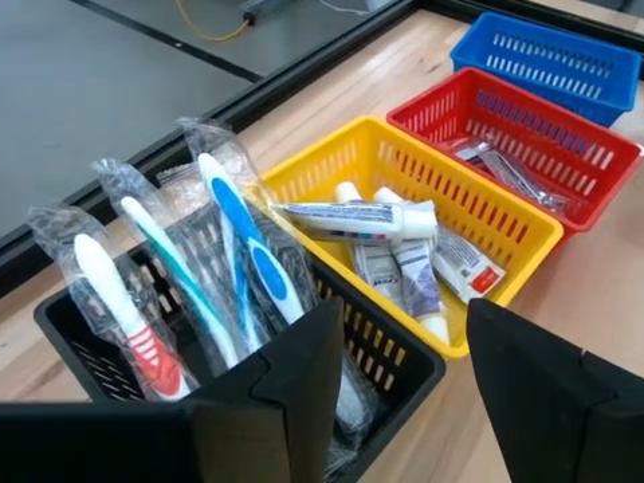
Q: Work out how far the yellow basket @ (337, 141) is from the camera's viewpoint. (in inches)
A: 11.4
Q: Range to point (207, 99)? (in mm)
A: 1911
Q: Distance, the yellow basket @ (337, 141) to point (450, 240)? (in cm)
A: 9.9
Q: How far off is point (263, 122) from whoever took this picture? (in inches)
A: 15.4
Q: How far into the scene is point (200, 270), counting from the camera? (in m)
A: 0.219
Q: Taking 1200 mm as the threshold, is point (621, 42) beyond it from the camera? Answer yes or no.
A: No.
